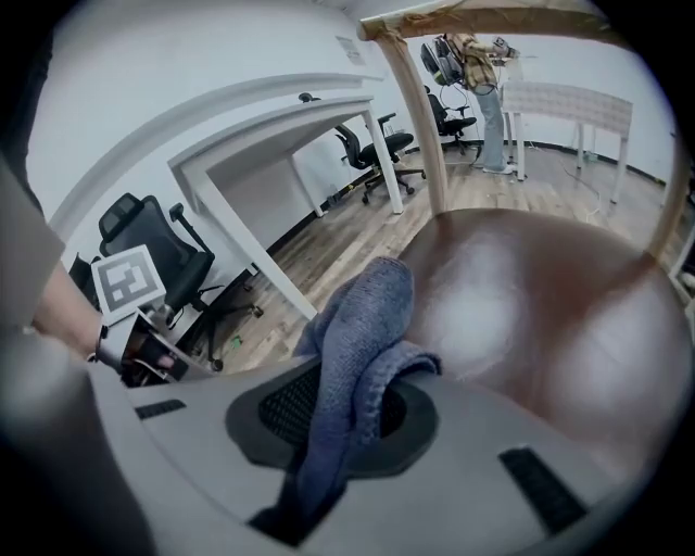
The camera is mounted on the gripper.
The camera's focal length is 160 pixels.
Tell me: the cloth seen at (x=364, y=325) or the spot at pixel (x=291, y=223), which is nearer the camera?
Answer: cloth seen at (x=364, y=325)
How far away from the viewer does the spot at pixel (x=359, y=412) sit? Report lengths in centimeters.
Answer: 6.8
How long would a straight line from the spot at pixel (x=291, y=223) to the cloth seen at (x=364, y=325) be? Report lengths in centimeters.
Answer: 163.6
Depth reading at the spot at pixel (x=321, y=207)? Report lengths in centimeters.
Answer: 173.0
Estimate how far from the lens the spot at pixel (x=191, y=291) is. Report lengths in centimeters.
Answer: 64.7
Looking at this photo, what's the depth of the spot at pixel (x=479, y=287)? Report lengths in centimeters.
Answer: 11.0
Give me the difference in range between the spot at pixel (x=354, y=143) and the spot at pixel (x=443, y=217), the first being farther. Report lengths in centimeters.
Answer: 93.9
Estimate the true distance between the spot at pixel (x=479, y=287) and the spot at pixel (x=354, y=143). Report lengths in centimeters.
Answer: 150.5
